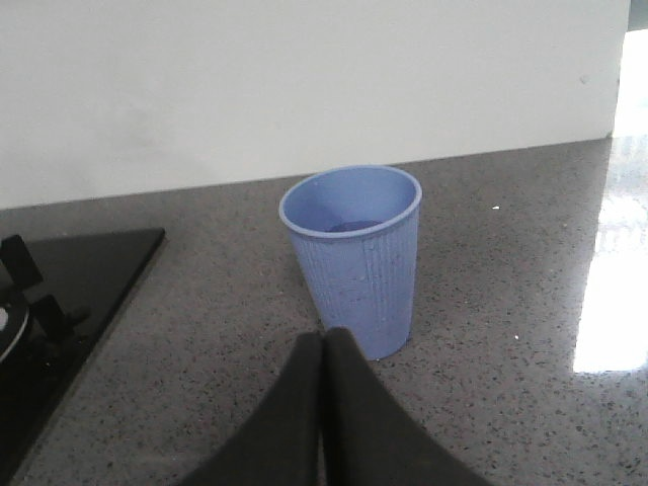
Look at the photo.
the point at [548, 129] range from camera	52cm
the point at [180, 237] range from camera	49cm
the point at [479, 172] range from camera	50cm
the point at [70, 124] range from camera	56cm
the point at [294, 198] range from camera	30cm
